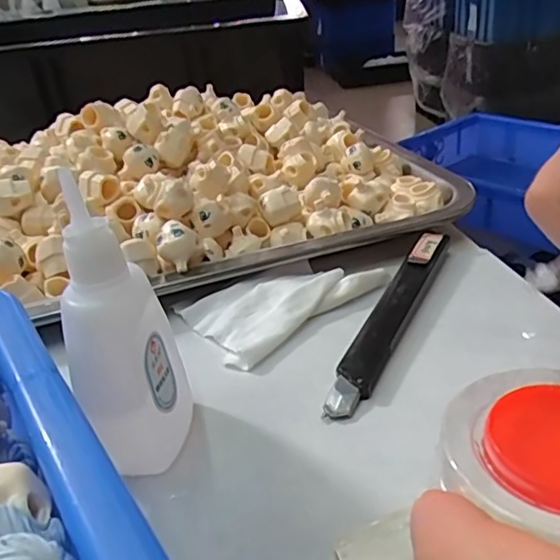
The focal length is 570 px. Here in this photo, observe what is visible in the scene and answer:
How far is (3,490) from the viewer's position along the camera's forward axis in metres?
0.12

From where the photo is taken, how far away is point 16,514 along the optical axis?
0.11 metres

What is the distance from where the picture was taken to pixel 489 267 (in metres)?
0.28

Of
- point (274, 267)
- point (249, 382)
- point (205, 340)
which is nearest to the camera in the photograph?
point (249, 382)

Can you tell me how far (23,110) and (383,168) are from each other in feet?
1.23

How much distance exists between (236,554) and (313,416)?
0.195 ft

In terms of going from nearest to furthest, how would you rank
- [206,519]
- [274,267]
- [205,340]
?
[206,519] → [205,340] → [274,267]

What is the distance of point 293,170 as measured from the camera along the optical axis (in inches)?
13.44

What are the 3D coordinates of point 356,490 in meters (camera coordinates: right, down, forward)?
(0.024, 0.066, 0.178)

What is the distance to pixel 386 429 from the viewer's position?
19.9 centimetres

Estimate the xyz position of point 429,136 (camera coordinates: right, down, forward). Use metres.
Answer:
(0.205, -0.197, 0.803)

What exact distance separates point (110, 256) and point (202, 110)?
9.90 inches

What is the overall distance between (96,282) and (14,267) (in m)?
0.13

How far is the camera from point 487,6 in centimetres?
238.7

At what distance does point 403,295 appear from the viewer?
0.26 m

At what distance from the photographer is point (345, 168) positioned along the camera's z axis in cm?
36.1

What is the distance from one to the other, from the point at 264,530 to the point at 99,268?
0.299 feet

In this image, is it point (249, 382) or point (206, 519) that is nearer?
point (206, 519)

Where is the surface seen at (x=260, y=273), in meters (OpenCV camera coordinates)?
(-0.009, -0.003, 0.279)

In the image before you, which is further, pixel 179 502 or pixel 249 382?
pixel 249 382

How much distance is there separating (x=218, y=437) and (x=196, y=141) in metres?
0.21

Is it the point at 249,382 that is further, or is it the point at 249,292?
the point at 249,292

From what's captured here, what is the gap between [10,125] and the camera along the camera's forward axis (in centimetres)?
57.2
